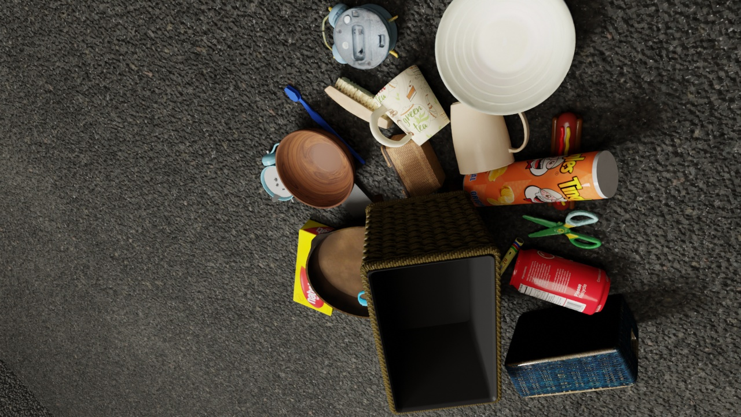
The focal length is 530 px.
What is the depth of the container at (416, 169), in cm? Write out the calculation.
Endpoints: (405, 144), (430, 194)
Actual size ≈ 9.0 cm
Apparent size = √((430 − 405)² + (194 − 144)²) = 56 px
Distance from the camera = focal length × actual size ÷ apparent size = 530 × 9.0 ÷ 56 = 85.2 cm
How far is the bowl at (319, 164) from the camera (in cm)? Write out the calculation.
Endpoints: (316, 129), (316, 208)
Actual size ≈ 13.7 cm
Apparent size = 208 − 129 = 79 px
Distance from the camera = focal length × actual size ÷ apparent size = 530 × 13.7 ÷ 79 = 91.9 cm
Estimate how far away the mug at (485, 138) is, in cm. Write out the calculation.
Endpoints: (452, 138), (529, 138)
Actual size ≈ 11.1 cm
Apparent size = 529 − 452 = 77 px
Distance from the camera = focal length × actual size ÷ apparent size = 530 × 11.1 ÷ 77 = 76.4 cm
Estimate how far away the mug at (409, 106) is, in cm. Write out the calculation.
Endpoints: (371, 132), (434, 94)
Actual size ≈ 10.9 cm
Apparent size = √((434 − 371)² + (132 − 94)²) = 74 px
Distance from the camera = focal length × actual size ÷ apparent size = 530 × 10.9 ÷ 74 = 78.1 cm
